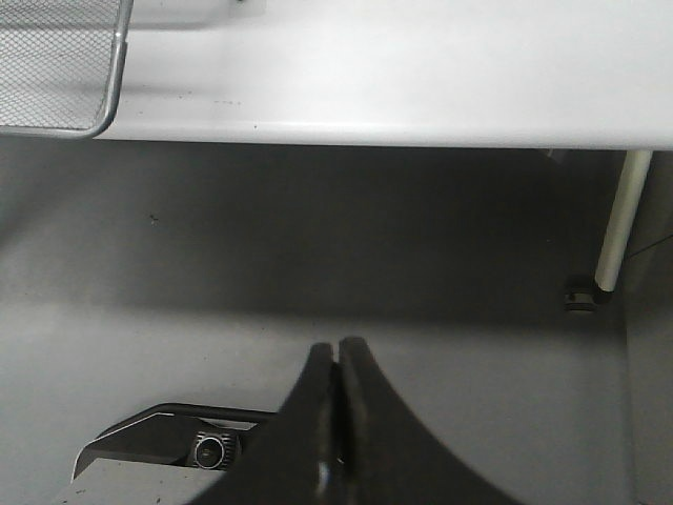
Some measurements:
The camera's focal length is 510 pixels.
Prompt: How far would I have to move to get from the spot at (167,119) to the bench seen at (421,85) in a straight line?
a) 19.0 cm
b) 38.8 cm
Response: a

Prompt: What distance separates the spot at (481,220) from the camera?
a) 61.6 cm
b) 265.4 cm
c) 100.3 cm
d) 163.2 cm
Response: c

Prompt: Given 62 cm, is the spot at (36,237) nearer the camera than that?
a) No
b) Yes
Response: a

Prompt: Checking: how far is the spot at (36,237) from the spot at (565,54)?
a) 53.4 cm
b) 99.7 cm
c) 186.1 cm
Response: b

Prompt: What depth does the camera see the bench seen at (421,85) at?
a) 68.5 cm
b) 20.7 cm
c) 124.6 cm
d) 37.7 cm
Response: d

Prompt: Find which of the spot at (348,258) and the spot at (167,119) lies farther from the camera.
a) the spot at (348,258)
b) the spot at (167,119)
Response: a

